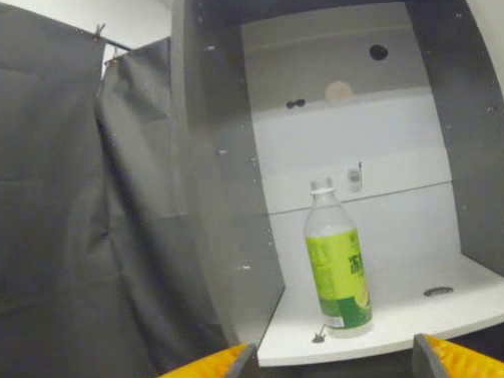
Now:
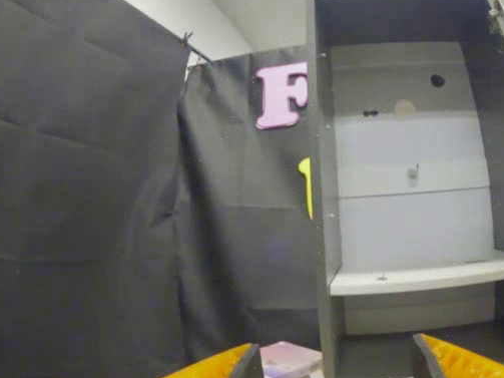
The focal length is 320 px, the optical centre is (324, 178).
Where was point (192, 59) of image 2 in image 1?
[108, 53]
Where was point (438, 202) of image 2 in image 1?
[389, 206]
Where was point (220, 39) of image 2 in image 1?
[140, 21]
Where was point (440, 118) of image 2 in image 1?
[385, 101]
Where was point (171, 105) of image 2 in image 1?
[88, 111]
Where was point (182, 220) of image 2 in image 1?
[120, 237]
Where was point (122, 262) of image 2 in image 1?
[69, 296]
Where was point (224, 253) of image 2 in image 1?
[169, 269]
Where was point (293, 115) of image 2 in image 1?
hidden
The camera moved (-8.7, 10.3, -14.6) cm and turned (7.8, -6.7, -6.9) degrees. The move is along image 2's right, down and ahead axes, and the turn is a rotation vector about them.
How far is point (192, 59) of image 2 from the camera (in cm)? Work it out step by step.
In image 1: (108, 53)
Lens distortion: too large to triangulate
Depth ≈ 146.0 cm
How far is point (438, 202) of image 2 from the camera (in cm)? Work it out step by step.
In image 1: (389, 206)
Lens distortion: small
With the camera's turn undone = (389, 206) rotated by (-7.8, 6.7, 6.9) degrees = (424, 263)
Disparity in y = 263 − 202 = 61 px
Pixels from centre = 263 − 178 = 85 px
Depth = (focal length × move down − pixels from centre × move ahead) ÷ disparity = (320 × 10.3 − 85 × (-14.6)) ÷ 61 = (3296 − (-1241)) ÷ 61 = 4537 ÷ 61 = 74.4 cm
